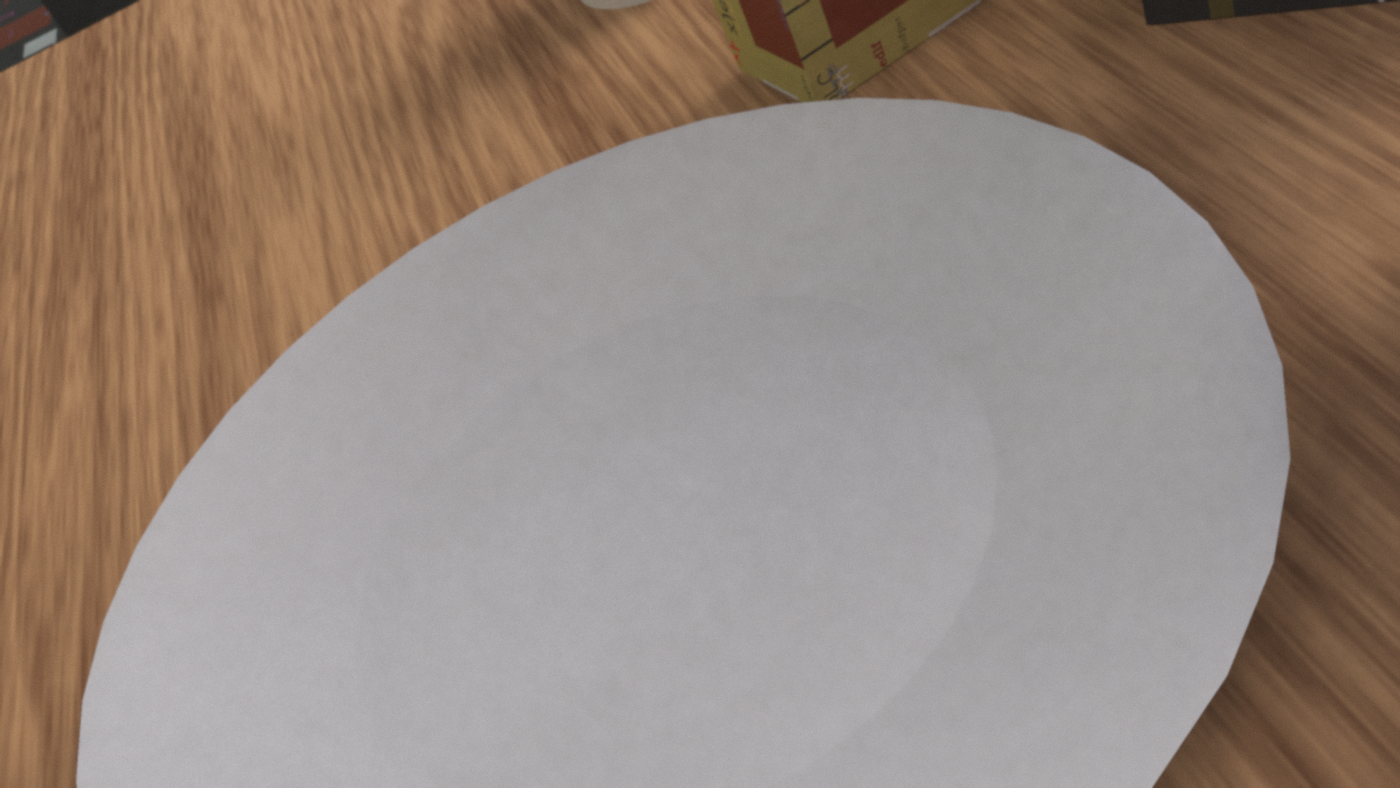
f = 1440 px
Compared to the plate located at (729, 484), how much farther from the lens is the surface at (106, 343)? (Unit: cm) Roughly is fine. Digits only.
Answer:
13
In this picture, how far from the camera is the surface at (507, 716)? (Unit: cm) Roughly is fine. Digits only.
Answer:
24
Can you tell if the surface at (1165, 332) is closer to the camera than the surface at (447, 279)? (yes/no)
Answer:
Yes
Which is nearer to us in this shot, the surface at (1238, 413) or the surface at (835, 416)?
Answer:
surface at (1238, 413)
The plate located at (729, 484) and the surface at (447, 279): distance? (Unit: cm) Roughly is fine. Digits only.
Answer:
10
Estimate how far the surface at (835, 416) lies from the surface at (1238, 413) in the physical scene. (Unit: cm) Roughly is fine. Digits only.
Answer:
7
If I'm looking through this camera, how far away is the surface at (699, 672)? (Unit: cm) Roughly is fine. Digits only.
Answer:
23
